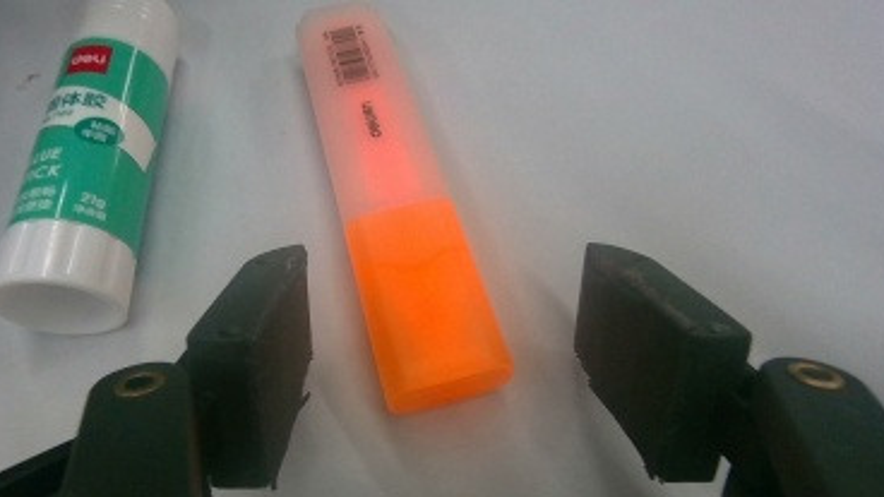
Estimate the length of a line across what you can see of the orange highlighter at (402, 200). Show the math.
Physical span ≈ 2.3 cm
Opposite edges: (341, 217), (445, 189)
Apparent span = √((445 − 341)² + (217 − 189)²) = 108 px
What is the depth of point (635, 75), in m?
0.146
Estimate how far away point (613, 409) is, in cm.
8.4
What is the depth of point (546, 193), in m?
0.128
